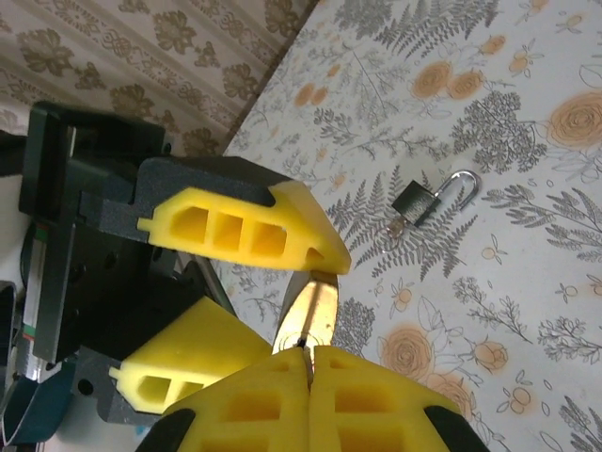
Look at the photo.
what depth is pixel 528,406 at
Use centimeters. The camera is 19.6 cm from pixel 528,406.
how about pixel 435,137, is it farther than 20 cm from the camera yep
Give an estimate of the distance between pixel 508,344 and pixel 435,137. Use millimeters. The distance is about 179 mm.
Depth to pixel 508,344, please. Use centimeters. Estimated at 21.5 cm.
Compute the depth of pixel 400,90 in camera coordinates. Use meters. I'd estimate 0.375 m.
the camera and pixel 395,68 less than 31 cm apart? nope
